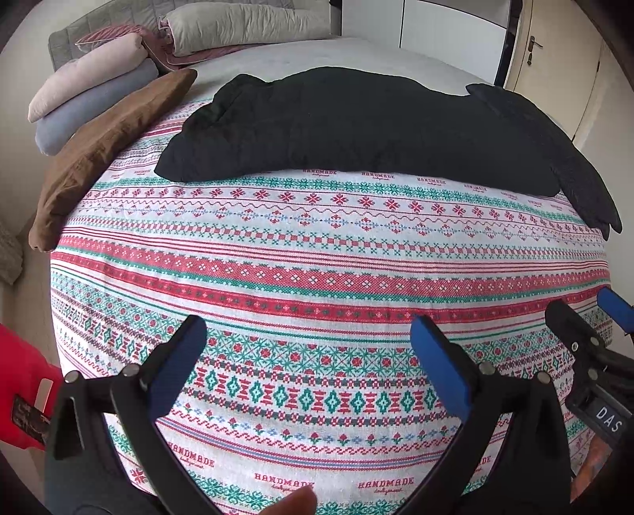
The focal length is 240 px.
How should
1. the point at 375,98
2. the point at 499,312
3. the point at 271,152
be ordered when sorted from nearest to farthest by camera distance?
the point at 499,312, the point at 271,152, the point at 375,98

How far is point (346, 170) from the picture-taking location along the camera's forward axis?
25.3cm

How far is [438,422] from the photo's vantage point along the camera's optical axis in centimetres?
12.4

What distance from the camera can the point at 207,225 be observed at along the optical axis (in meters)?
0.226

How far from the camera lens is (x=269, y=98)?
1.051 feet

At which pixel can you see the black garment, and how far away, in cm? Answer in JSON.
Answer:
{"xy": [357, 127], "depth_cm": 25.3}

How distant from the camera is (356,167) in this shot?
9.79 inches

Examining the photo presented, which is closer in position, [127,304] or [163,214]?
[127,304]

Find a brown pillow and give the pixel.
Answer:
(107, 147)

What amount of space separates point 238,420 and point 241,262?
129mm

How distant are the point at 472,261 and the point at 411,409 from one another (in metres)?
0.142

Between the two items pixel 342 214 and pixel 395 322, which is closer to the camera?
pixel 395 322

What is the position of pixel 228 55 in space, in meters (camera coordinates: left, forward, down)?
(0.382, 0.841, -0.946)

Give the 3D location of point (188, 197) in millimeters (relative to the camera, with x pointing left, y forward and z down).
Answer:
(138, 252, -62)

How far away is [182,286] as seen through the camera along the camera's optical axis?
194mm

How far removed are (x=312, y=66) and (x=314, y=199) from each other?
2.013 feet

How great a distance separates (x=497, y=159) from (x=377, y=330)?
271 millimetres

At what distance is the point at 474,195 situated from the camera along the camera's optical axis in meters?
0.234

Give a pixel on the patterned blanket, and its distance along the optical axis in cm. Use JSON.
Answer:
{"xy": [317, 277], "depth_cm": 19.4}

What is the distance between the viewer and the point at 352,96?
316mm
